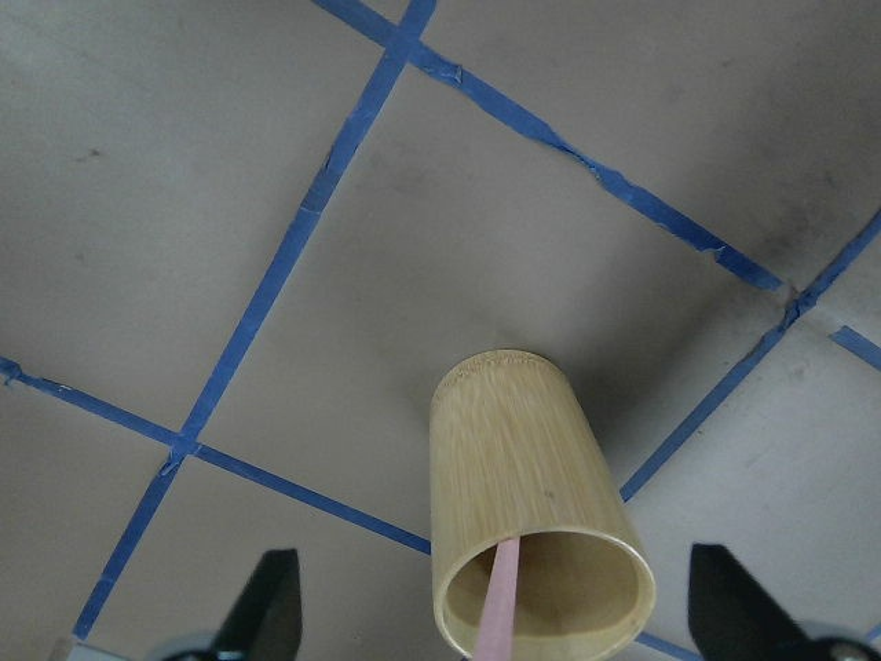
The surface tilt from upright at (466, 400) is 0°.
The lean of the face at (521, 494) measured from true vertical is 1°.
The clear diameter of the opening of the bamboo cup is 7.6 centimeters.
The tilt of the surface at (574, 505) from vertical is 0°.
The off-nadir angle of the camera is 27°.
